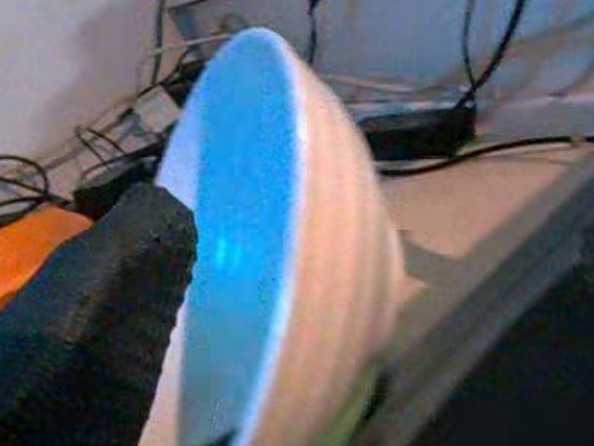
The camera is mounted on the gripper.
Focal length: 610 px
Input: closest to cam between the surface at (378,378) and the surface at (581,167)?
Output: The surface at (378,378).
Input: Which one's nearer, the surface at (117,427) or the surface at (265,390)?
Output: The surface at (117,427).
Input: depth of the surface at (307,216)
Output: 0.156 metres.
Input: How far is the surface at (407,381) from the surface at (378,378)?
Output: 0.015 metres.
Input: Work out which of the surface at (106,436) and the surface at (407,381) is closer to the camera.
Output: The surface at (106,436).
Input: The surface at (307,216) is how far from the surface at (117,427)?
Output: 0.088 metres.
